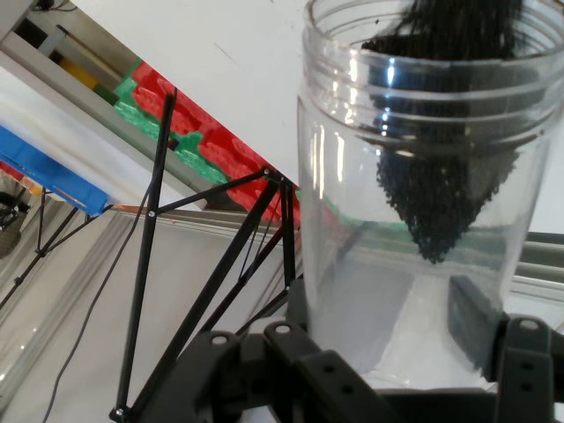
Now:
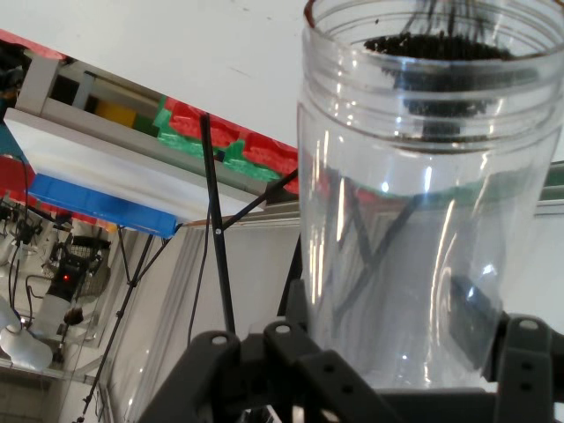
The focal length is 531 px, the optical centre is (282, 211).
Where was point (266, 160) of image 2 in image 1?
[219, 160]
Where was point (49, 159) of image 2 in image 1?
out of view
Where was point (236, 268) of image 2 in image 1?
[155, 264]
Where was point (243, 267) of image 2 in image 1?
[163, 265]
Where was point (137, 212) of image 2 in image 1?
[68, 180]
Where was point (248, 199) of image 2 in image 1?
[188, 194]
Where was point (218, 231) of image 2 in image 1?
[152, 213]
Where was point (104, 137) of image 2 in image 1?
[58, 88]
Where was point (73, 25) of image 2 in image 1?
out of view
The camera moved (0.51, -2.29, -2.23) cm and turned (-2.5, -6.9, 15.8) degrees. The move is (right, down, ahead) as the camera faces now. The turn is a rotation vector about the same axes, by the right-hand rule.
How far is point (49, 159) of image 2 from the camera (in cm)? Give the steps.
Same point in image 1: out of view, so can't triangulate
Depth by eye ~ 153.5 cm
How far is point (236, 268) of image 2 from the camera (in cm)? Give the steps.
Same point in image 1: (155, 264)
Lens distortion: small
Without the rotation = (155, 264) rotated by (2.5, 6.9, -15.8) degrees = (236, 263)
Shift in y = 263 - 268 = -5 px, too small to triangulate
Depth by eye ~ 216.0 cm
